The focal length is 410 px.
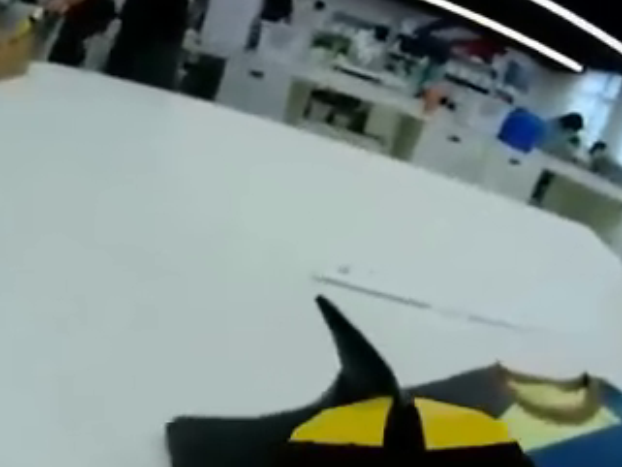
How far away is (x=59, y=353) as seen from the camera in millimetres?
240

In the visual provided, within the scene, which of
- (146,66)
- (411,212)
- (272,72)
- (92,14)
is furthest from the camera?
(272,72)

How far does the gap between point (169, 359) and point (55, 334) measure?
0.092 metres

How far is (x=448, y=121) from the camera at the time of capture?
2.167m

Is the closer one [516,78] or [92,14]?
[92,14]

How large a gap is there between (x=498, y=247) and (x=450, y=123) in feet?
5.642

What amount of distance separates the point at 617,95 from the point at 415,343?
6.292m

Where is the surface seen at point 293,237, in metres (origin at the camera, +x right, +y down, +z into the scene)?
(-0.021, 0.004, 0.484)

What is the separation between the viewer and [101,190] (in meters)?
0.452

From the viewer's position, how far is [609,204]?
2414mm

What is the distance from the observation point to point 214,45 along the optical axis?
2116 millimetres

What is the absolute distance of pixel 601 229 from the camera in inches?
96.71

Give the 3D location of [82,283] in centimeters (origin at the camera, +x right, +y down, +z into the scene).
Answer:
(-19.7, 4.2, 30.9)

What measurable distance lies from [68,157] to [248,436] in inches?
18.33

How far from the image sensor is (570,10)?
3716mm

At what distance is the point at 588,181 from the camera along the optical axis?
2.328 metres

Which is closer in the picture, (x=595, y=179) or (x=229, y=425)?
(x=229, y=425)

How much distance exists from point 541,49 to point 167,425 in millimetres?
6518

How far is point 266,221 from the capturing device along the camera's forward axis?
1.642 ft

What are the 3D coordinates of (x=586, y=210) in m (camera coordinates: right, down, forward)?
(2.136, -0.182, 2.698)

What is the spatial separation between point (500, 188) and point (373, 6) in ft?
14.908

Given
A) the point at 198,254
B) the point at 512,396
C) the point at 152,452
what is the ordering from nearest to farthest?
the point at 152,452 < the point at 512,396 < the point at 198,254
